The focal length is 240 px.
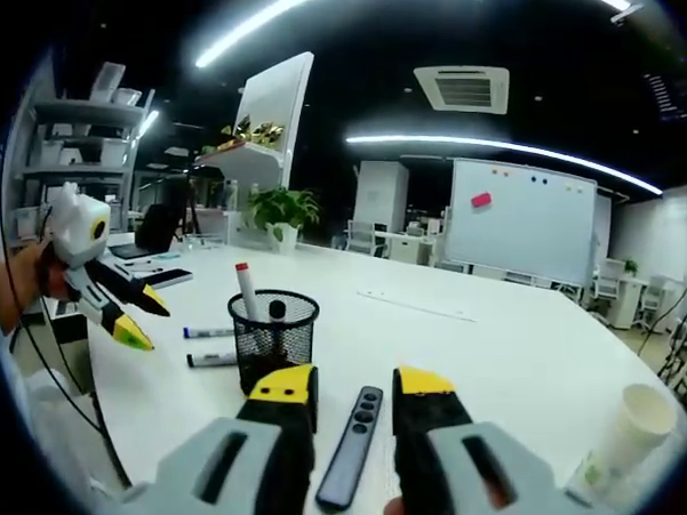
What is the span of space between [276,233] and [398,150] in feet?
16.52

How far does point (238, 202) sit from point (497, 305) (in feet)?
5.05

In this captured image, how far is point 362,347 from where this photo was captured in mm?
339

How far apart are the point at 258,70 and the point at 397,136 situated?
8.703 feet

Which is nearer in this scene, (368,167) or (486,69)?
(486,69)

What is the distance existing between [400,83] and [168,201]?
7.13 meters

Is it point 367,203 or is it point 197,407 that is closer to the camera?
point 197,407

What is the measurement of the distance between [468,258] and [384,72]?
2.31m

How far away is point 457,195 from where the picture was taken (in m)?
1.19

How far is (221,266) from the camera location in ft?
2.34

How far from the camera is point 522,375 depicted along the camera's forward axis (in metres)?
0.24

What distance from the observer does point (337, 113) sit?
3349 mm

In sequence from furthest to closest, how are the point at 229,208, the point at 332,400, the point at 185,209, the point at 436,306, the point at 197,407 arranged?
the point at 229,208, the point at 185,209, the point at 436,306, the point at 332,400, the point at 197,407

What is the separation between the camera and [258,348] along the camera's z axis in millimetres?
186

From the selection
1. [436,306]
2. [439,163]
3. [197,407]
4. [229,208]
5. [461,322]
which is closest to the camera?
[197,407]

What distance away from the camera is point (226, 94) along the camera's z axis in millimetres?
2688

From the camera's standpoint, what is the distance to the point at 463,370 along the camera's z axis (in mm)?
276

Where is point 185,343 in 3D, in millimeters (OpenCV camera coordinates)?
(-221, 119, 268)

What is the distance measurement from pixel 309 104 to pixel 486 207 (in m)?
3.15

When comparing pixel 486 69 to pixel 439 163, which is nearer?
pixel 486 69

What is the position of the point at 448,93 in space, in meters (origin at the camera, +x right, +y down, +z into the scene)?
(1.120, -1.802, 1.991)

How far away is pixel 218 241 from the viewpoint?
1.13 meters

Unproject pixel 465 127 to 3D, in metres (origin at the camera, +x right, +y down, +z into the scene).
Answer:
(1.878, -2.036, 2.998)
